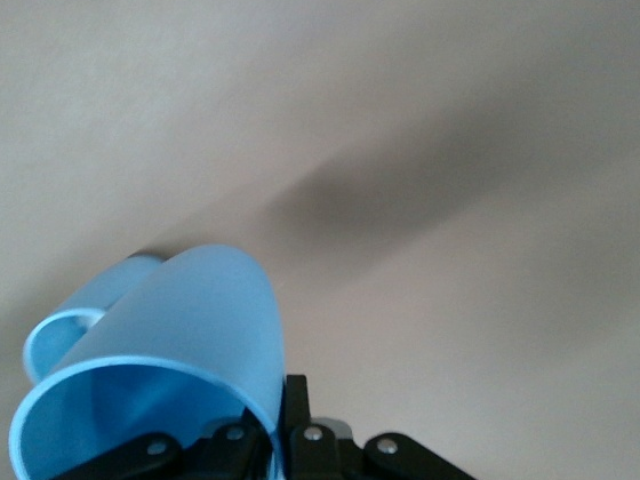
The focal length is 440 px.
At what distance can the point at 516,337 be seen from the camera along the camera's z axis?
0.395 metres

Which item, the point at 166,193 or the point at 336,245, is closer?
the point at 166,193

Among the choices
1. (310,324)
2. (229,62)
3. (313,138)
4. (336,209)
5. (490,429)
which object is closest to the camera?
(229,62)

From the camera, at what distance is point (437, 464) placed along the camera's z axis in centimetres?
10.4

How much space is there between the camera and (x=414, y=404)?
1.373 ft

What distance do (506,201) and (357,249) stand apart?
122mm

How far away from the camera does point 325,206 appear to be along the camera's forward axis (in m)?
0.340

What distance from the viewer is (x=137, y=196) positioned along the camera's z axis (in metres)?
0.329

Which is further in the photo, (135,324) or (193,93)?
(193,93)

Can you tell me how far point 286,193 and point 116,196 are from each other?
12.8 cm

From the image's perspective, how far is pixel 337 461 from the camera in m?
0.107

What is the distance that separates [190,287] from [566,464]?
48.3 centimetres

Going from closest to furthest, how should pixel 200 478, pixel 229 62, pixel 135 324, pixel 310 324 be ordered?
1. pixel 200 478
2. pixel 135 324
3. pixel 229 62
4. pixel 310 324

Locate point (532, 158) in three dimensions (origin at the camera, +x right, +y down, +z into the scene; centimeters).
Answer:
(15.9, -6.1, 33.3)

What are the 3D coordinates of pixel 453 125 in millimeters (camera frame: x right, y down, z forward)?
(96, -83, 321)

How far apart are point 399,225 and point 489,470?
29.6 cm

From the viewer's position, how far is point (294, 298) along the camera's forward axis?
0.369 meters

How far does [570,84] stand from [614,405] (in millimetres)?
316

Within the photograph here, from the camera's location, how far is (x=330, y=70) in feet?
0.992

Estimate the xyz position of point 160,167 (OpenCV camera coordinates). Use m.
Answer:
(-0.117, -0.053, 0.322)

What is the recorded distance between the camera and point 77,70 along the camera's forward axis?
294 mm

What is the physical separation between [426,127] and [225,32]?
0.153 metres

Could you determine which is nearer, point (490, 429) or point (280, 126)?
point (280, 126)
